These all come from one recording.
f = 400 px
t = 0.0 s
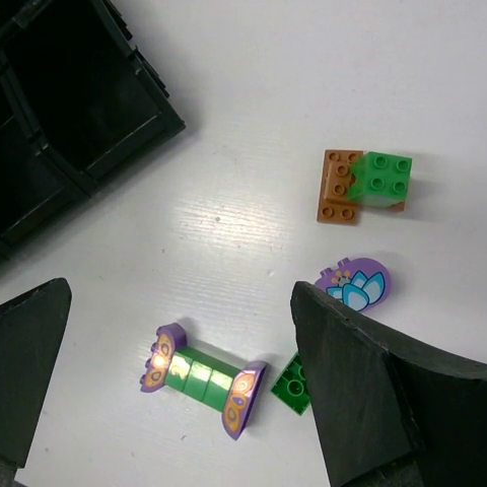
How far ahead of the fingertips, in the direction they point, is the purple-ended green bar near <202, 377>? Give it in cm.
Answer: 4.8 centimetres.
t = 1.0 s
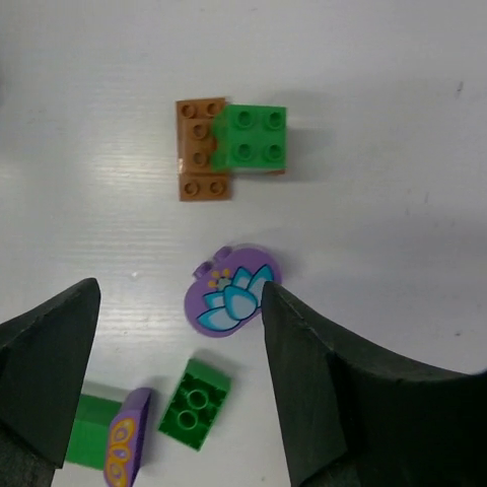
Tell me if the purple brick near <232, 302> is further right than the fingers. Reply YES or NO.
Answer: YES.
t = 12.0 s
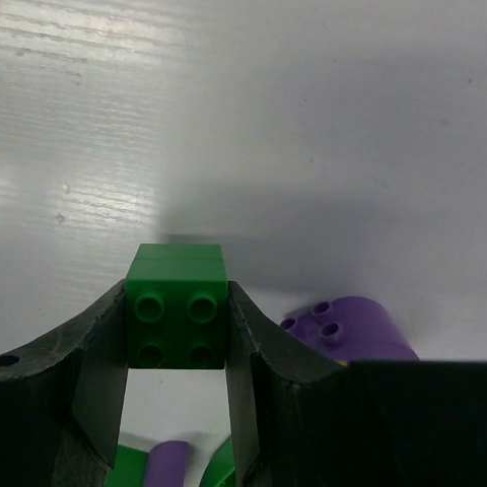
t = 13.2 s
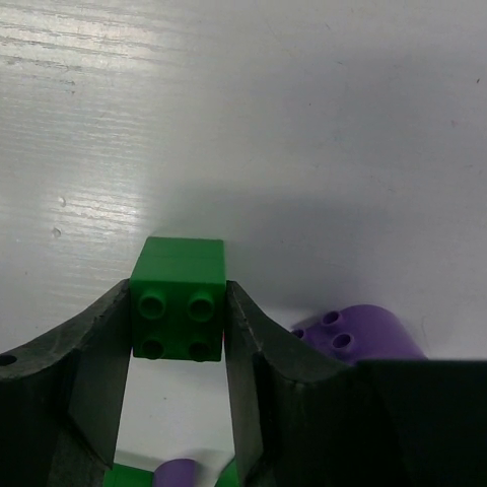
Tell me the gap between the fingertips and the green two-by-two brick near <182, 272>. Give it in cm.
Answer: 1.4 centimetres.
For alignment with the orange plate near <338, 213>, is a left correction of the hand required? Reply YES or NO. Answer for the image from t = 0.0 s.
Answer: NO.
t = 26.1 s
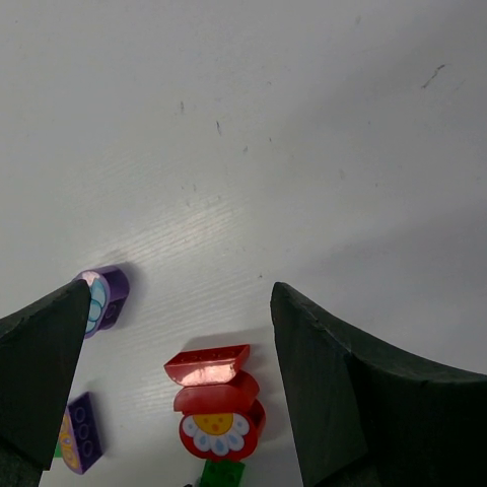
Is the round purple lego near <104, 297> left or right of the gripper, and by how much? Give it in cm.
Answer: Left: 6.8 centimetres.
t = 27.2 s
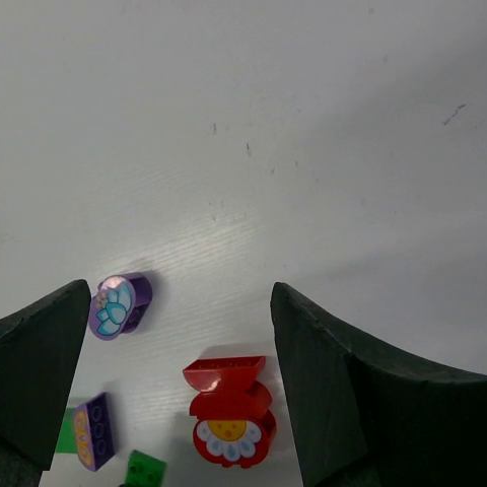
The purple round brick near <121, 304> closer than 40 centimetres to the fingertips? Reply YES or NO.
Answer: YES.
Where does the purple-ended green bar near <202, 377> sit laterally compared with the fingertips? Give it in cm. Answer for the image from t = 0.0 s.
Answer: Right: 1.3 centimetres.
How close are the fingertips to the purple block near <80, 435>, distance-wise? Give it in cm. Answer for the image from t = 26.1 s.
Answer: 28.2 centimetres.
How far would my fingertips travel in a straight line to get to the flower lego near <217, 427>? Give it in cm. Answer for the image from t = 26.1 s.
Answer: 19.6 centimetres.
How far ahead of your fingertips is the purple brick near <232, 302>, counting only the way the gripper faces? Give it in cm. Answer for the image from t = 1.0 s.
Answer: 4.2 centimetres.
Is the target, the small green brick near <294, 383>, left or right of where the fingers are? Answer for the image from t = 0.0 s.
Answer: Right.
